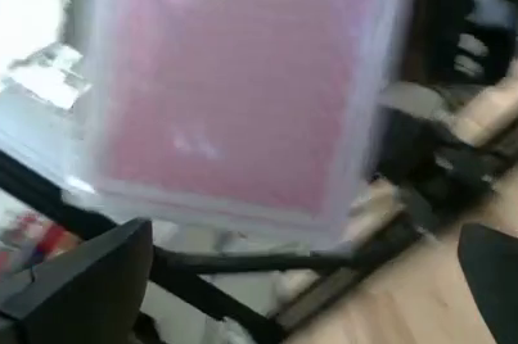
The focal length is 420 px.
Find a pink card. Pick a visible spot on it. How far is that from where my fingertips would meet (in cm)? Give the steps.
Where the fingertips would meet: at (309, 237), depth: about 10.9 cm
Pink card: at (247, 28), depth: about 8.4 cm
Ahead = object depth - fingertip depth = 8.4 - 10.9 = -2.5 cm
Right of the fingertips: about -1.5 cm
Down from the fingertips: about -4.6 cm
Total distance = sqrt(ahead^2 + right^2 + down^2) = sqrt((-2.5)^2 + (-1.5)^2 + (-4.6)^2) = 5.4 cm
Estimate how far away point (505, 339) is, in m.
0.089
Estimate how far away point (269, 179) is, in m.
0.091
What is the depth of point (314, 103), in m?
0.087
